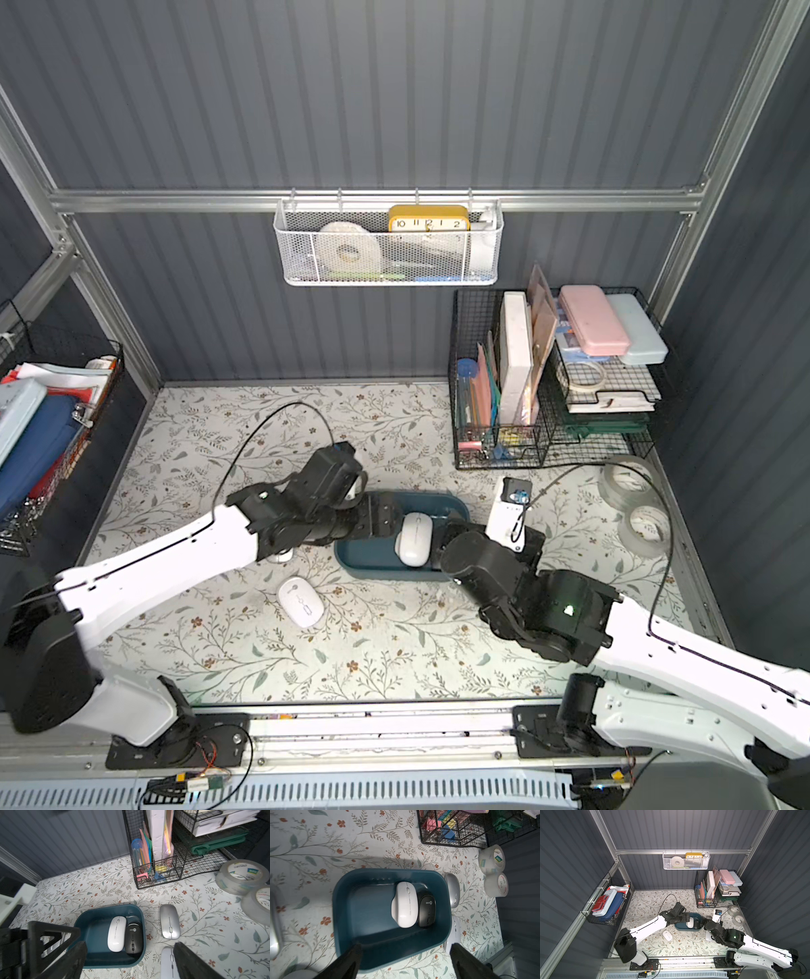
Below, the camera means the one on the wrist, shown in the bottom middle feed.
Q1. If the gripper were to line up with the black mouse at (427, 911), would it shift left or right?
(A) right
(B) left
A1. A

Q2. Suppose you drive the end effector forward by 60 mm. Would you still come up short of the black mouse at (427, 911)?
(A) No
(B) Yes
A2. B

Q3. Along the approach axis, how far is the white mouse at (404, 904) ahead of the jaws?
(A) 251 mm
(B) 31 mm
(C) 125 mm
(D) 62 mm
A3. C

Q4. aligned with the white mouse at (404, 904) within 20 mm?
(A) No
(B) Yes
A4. A

